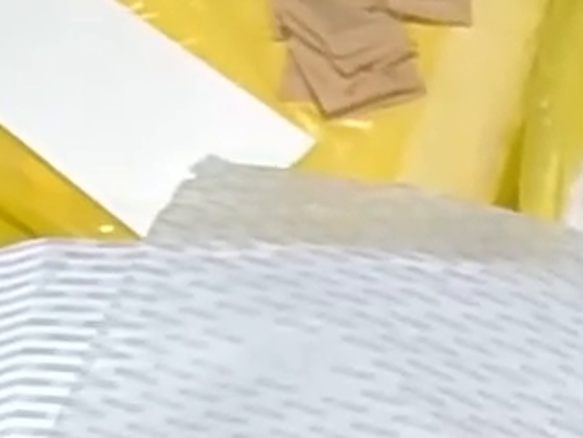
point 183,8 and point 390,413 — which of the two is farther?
point 183,8

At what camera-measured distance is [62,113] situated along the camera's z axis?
700 millimetres

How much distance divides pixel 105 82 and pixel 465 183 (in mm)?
209

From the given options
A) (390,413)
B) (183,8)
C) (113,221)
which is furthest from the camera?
(183,8)

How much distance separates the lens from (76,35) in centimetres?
72.7

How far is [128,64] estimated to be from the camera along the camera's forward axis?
72.2cm

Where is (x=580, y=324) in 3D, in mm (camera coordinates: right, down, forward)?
(134, 49, 615)

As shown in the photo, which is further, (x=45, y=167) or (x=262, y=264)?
(x=45, y=167)

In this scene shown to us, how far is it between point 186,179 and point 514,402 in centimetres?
20.5

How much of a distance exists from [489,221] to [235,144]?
5.66 inches

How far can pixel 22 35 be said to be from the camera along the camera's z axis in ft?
2.372

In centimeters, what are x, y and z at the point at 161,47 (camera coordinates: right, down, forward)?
(-7.5, -10.0, 73.1)

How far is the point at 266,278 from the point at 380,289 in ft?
0.177

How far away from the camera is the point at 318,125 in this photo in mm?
713

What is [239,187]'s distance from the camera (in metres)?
0.662

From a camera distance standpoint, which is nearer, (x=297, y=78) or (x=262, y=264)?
(x=262, y=264)

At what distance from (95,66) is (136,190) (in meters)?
0.086

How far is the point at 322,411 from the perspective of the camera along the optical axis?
1.834ft

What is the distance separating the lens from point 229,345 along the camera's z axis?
1.910 ft

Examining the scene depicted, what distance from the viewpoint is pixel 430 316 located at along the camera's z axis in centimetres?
60.1

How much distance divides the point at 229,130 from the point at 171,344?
162mm

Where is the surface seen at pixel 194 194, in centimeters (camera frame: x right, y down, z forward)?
(-5.0, -1.2, 64.8)

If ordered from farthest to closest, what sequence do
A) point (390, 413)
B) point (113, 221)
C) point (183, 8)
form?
point (183, 8) > point (113, 221) > point (390, 413)
